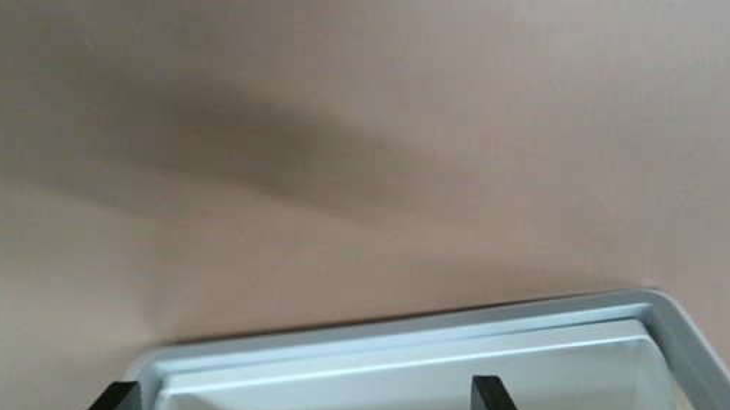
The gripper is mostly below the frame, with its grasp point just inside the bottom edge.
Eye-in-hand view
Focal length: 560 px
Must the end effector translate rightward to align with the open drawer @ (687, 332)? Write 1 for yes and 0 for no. 1
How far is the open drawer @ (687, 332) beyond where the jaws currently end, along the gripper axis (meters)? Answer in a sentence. Along the tool axis, the open drawer @ (687, 332) sits beyond the tool tip by 0.092 m.
